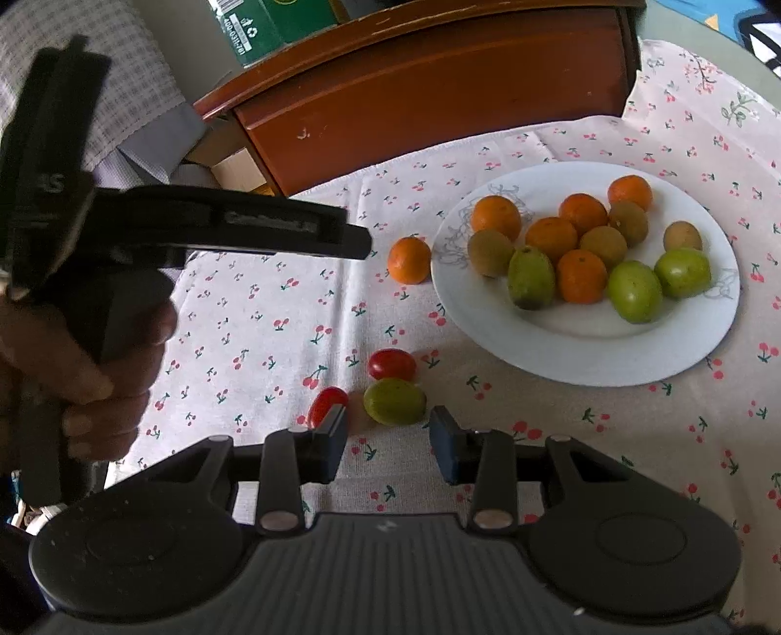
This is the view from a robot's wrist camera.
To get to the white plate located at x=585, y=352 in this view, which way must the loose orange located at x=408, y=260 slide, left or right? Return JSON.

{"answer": "right"}

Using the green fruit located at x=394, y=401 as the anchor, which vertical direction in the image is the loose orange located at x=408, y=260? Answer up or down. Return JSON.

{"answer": "up"}

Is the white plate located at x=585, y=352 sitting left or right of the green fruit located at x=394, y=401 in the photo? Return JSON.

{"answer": "right"}

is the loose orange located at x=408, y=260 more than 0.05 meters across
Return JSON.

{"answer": false}

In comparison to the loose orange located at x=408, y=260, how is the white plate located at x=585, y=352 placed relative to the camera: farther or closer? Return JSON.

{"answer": "closer"}

